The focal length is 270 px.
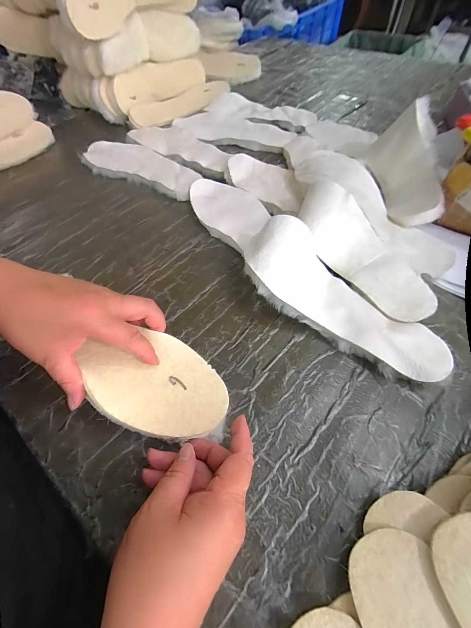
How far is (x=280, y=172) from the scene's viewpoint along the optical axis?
0.472 m

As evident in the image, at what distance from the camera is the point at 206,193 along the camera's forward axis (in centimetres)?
45.4

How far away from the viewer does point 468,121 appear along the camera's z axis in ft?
1.152

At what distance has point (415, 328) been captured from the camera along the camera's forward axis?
285 millimetres

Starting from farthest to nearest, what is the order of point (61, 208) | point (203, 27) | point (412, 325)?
point (203, 27) > point (61, 208) > point (412, 325)

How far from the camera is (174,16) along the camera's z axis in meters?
0.588

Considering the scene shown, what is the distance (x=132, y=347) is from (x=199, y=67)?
77.4 centimetres

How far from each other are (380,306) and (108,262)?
0.370 meters

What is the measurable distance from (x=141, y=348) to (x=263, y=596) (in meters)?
0.208

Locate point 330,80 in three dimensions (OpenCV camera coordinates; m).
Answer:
(0.254, -0.624, 0.716)

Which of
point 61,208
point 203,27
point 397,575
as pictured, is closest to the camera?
point 397,575

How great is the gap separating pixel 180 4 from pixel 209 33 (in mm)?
417

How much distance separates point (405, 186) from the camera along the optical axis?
0.392m

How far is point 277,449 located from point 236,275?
21.8cm

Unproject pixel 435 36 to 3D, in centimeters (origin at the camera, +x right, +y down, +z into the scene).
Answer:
(130.2, -180.5, 174.2)

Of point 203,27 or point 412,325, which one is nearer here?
point 412,325

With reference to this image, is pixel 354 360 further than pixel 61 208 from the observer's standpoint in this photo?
No

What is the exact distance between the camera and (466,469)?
0.202 metres

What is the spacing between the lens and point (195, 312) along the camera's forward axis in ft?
1.096

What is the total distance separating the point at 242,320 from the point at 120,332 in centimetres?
14.2

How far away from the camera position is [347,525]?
0.680 ft

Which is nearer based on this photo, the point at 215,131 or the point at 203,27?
the point at 215,131

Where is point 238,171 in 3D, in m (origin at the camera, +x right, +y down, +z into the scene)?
(0.005, -0.249, 0.468)
